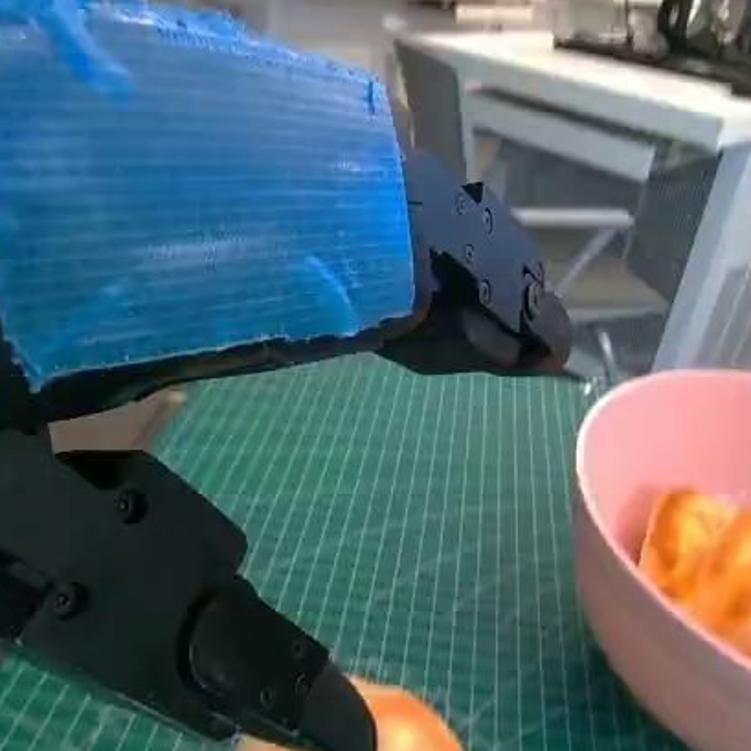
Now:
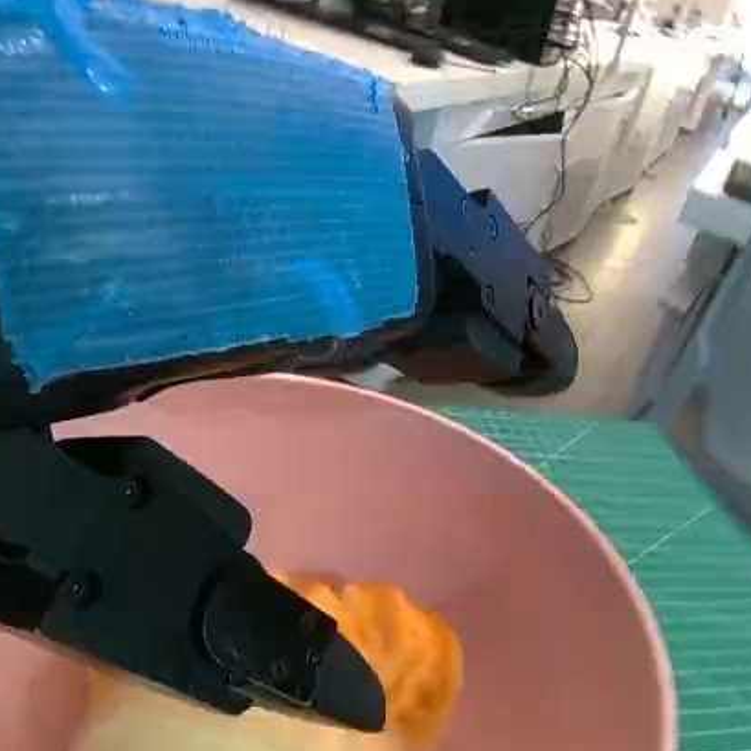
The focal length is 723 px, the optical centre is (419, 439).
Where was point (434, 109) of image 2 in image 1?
[743, 136]
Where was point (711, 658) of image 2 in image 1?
out of view
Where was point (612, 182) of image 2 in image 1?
out of view
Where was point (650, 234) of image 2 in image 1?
out of view
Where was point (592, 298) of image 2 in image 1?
out of view
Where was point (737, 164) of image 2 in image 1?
out of view
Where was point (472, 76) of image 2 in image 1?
out of view
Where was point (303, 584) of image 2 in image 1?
out of view
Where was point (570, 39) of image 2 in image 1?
out of view
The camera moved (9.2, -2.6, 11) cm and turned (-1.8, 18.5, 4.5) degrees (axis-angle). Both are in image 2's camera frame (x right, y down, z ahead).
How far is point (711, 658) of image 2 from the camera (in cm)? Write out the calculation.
Match in image 1: out of view, so can't triangulate
Estimated depth ≈ 32.2 cm
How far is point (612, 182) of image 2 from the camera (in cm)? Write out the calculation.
Match in image 1: out of view, so can't triangulate
Estimated depth ≈ 306.3 cm
